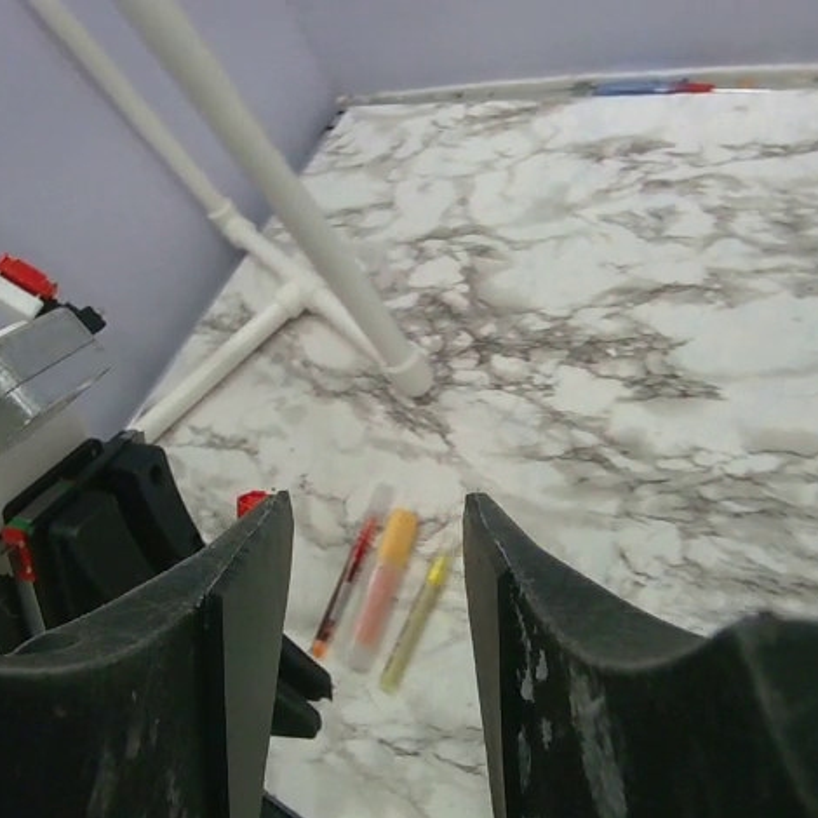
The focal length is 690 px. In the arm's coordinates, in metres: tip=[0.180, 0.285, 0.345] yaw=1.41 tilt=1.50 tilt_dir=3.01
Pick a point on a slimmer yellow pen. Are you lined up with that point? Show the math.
Slimmer yellow pen: pixel (437, 575)
Spot straight below the gripper: (620, 757)
Error right in the image ≈ -0.104 m
Error up in the image ≈ 0.127 m
Image right, in the arm's axes = (cos(yaw), sin(yaw)) = (cos(1.41), sin(1.41)) = (0.160, 0.987)
Image up, in the arm's axes = (-sin(yaw), cos(yaw)) = (-0.987, 0.160)
Move = error right × image right + error up × image up = -0.104 × (0.160, 0.987) + 0.127 × (-0.987, 0.160) = (-0.142, -0.082) m
Goal = tip + move = (0.180, 0.285) + (-0.142, -0.082) = (0.038, 0.203) m
Distance to move = √((-0.142)² + (-0.082)²) = 0.164 m
Lined up (within 0.02 m)? 0.164 ≥ 0.02, so no
